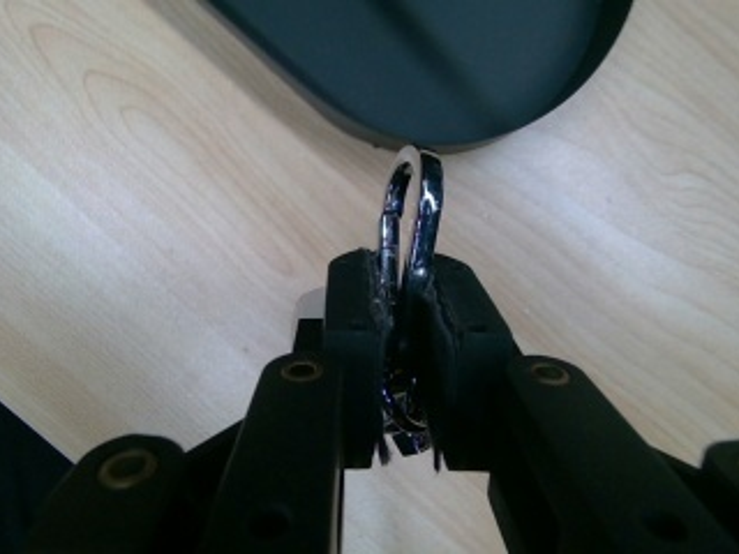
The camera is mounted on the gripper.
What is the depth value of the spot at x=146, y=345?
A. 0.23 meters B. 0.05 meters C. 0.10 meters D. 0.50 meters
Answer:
A
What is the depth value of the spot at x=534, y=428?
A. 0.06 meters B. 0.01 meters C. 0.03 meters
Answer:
A
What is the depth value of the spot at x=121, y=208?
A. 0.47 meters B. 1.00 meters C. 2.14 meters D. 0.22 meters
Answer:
D
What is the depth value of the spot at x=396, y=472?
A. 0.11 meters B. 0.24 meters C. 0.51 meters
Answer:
B
